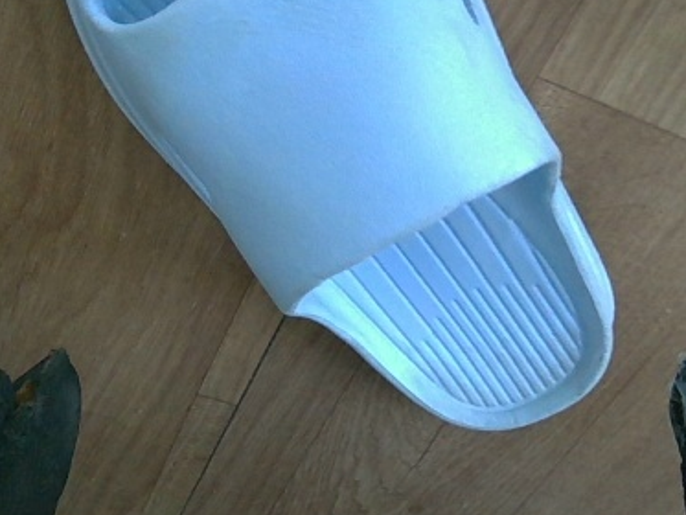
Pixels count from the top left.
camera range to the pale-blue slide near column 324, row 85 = 16.3 cm
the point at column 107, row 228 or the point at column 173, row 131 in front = The point at column 173, row 131
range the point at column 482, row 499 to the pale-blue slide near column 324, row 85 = 23.5 cm
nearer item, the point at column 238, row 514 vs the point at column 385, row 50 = The point at column 385, row 50
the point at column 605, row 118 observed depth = 23.9 cm
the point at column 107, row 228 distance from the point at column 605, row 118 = 16.8 cm
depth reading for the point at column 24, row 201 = 23.4 cm
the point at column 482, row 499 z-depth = 33.6 cm
